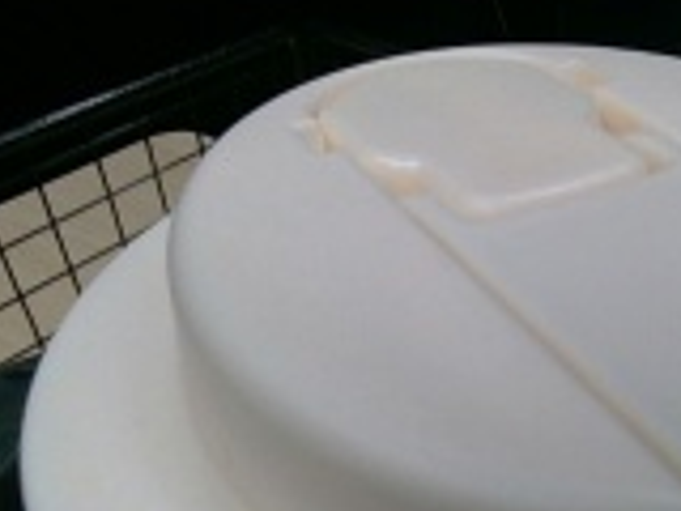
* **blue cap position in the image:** Not in frame
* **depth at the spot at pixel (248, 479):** 0.062 m
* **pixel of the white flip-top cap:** (619, 419)
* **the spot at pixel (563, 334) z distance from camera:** 0.061 m
